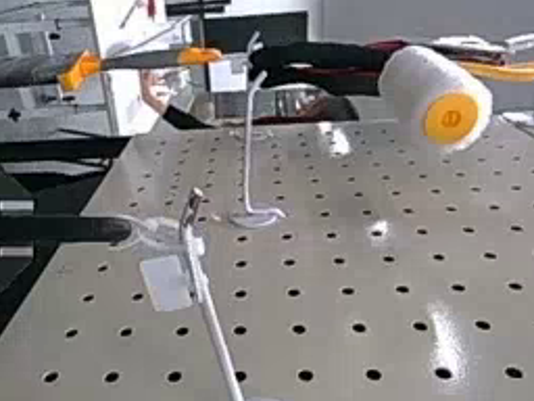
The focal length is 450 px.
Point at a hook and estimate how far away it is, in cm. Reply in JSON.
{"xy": [222, 343], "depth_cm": 15.5}
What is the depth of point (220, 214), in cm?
33.6
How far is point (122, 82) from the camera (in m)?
1.562
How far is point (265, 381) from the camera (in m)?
0.198
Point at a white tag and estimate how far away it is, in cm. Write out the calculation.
Position in the image: (165, 282)
Edge pixels: (146, 288), (189, 278)
Size in the image = √((189 − 146)² + (288 − 278)²) = 44 px
Physical size ≈ 1.4 cm
Depth = focal length × physical size ÷ size in the image = 450 × 1.4 ÷ 44 = 14.3 cm
